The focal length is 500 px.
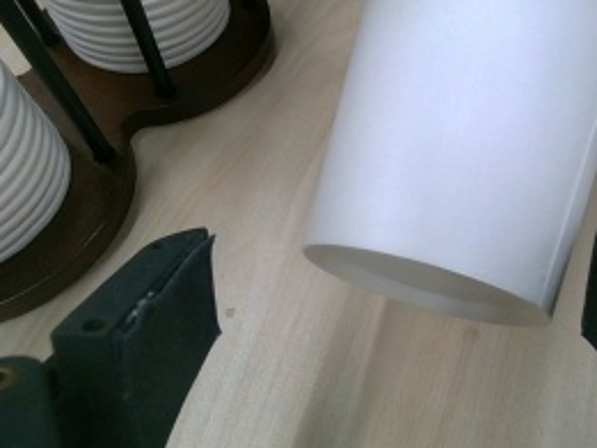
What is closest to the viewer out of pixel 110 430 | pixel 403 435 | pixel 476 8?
pixel 110 430

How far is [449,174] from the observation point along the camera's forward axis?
8.8cm

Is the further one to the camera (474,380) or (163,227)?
(163,227)

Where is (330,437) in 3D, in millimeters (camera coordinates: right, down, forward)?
(10, 67, 155)

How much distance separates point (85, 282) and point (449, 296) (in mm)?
136

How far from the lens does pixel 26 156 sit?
0.559 ft

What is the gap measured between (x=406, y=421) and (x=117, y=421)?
0.366ft

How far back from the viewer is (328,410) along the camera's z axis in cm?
15.9

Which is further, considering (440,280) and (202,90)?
(202,90)

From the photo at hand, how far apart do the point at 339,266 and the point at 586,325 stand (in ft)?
0.169

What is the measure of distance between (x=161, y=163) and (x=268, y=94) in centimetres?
5.7

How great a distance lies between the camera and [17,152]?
0.167m

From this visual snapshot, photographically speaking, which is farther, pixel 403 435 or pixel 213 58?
pixel 213 58

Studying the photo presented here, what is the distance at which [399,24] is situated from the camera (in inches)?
3.82

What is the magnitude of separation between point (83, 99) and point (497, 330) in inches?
7.42

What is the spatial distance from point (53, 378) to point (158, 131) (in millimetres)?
167

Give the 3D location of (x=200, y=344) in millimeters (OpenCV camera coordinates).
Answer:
(-17, 22, 92)

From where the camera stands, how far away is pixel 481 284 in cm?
8.9

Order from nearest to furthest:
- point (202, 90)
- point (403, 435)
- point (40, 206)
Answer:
point (403, 435) → point (40, 206) → point (202, 90)

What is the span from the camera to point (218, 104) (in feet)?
0.732

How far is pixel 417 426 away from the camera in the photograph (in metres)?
0.154

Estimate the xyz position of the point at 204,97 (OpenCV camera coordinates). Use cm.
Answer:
(-3.9, -5.4, 21.7)

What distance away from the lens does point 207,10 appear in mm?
215
